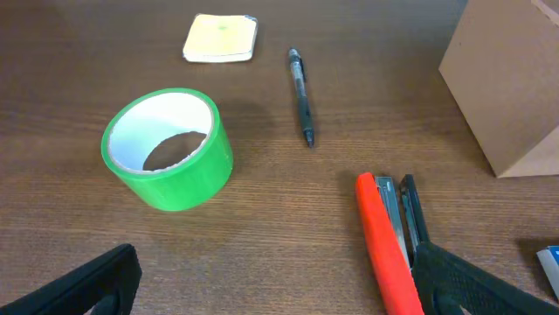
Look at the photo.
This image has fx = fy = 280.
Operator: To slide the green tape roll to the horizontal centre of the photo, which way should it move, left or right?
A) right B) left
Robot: A)
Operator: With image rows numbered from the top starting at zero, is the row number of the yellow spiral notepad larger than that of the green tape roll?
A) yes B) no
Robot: B)
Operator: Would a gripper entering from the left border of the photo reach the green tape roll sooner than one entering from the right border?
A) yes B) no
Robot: A)
